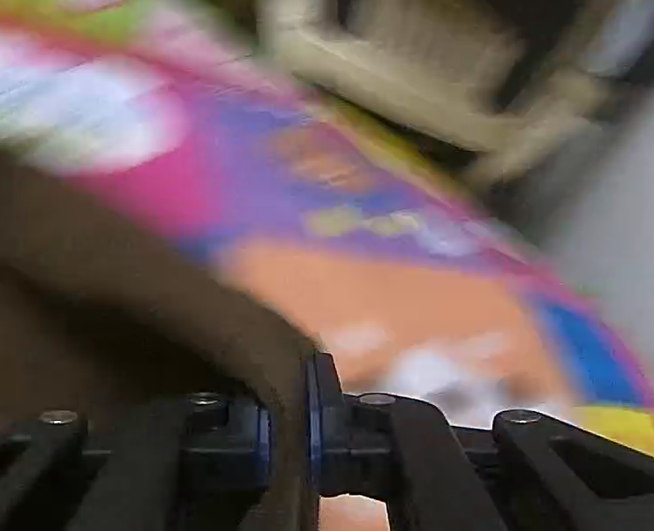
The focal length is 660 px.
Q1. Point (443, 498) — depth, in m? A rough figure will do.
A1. 0.07 metres or so.

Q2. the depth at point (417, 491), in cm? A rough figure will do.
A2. Estimated at 7 centimetres.

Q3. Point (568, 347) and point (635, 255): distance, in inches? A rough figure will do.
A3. Straight line: 21 inches.

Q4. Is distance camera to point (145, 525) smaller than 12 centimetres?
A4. yes

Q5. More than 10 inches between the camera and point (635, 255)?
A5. yes

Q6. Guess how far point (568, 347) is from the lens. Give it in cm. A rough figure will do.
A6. About 30 centimetres.

